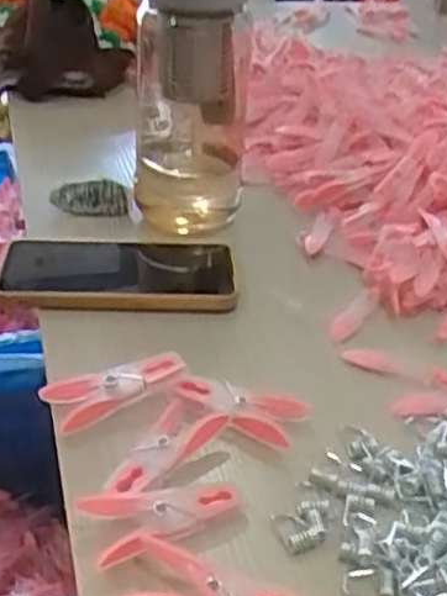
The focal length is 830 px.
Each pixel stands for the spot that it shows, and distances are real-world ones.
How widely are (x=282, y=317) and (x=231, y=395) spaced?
0.101 m

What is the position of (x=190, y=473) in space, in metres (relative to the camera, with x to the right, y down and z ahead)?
(-0.017, 0.089, 0.414)

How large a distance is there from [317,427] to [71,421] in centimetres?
13.3

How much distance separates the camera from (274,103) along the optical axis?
2.555 feet

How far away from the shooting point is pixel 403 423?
0.454 m

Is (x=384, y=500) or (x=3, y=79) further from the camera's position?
(x=3, y=79)

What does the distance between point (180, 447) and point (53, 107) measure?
1.778ft

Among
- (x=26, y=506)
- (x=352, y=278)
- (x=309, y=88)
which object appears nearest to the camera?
(x=352, y=278)

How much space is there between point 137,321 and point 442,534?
24.6cm

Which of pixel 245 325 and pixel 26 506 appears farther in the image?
pixel 26 506

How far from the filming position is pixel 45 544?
3.322ft

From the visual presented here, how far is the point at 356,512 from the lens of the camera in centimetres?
38.8

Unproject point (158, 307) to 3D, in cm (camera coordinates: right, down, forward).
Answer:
(-4.2, 0.7, 53.6)

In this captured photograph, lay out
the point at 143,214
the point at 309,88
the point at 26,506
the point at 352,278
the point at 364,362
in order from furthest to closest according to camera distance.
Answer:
the point at 26,506, the point at 309,88, the point at 143,214, the point at 352,278, the point at 364,362

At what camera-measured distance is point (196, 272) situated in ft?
2.103

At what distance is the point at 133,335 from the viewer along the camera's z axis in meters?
0.539

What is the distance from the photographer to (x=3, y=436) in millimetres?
1016

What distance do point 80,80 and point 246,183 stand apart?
0.249 m

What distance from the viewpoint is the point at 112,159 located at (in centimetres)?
78.5

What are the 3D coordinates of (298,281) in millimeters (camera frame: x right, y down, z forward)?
(51, -10, 569)

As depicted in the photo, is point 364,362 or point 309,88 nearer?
point 364,362

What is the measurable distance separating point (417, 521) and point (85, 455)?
174 millimetres

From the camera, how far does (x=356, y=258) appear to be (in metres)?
0.592
